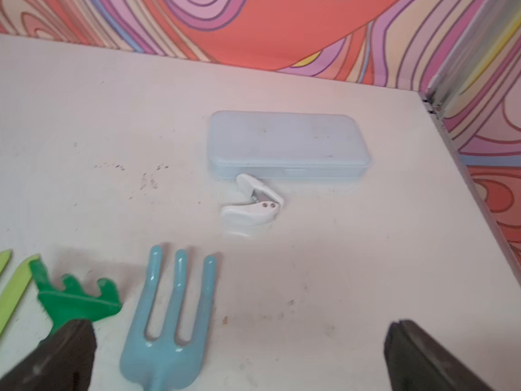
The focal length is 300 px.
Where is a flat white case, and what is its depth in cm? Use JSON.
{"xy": [289, 144], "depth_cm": 37.8}
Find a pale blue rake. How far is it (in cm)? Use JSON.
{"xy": [168, 331], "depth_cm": 25.1}
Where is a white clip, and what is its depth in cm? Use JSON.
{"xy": [250, 208], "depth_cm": 31.9}
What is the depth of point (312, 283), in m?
0.301
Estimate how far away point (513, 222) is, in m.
0.414
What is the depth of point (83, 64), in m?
0.467
